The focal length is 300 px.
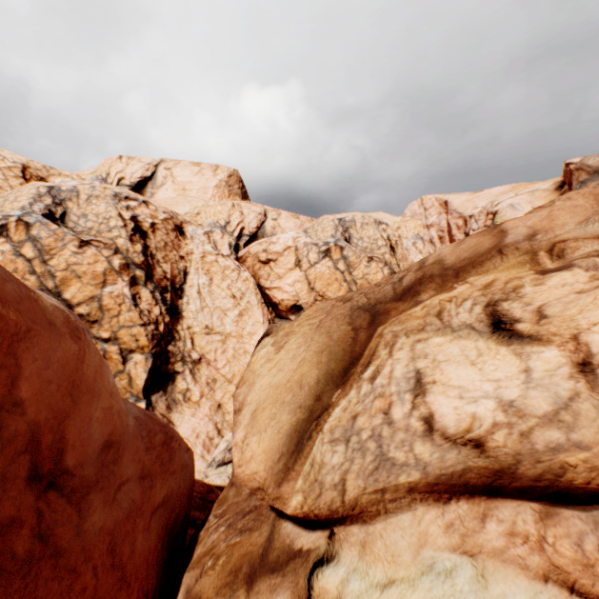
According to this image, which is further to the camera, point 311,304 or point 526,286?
point 311,304

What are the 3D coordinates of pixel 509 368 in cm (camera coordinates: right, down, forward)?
(250, 82, 363)

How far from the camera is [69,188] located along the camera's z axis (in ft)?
77.9

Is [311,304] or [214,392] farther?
[311,304]

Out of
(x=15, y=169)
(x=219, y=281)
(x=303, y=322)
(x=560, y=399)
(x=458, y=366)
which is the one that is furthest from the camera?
(x=15, y=169)

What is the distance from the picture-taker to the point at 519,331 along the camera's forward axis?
4279mm

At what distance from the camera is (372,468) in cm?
409

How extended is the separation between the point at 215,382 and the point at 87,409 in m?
22.5

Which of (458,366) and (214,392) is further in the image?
(214,392)

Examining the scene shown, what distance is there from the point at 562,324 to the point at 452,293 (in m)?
3.00

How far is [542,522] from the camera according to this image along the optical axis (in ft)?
11.3

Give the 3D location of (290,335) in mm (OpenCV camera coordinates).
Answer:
(-193, 830, 7005)

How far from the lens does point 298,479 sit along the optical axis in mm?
4317

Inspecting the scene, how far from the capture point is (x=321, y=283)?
35.0m

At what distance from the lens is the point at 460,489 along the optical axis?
3.81m

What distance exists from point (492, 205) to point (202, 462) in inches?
1669

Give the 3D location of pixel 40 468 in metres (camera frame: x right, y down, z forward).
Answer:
(-3.63, 2.36, 4.30)

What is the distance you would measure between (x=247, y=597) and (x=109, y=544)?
242cm

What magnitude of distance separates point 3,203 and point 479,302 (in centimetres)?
3032

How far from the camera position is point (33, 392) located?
4237 millimetres

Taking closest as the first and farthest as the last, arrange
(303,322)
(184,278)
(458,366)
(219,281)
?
(458,366), (303,322), (184,278), (219,281)

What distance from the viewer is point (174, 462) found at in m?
8.26

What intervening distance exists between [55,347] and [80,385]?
0.90 meters
